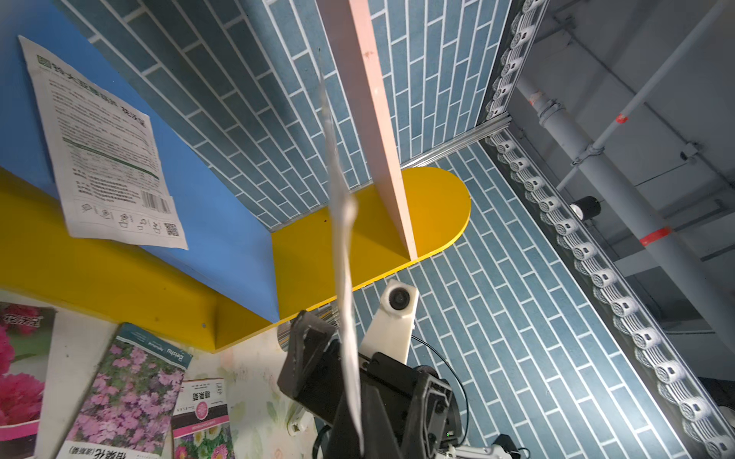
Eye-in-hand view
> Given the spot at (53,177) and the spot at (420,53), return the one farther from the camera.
the spot at (420,53)
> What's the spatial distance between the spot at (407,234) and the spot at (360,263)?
roughly 117 millimeters
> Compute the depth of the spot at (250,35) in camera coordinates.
roughly 454 millimeters
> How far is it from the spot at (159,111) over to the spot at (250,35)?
roughly 227 millimeters
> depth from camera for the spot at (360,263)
roughly 466 millimeters
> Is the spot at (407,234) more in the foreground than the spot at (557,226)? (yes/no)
yes
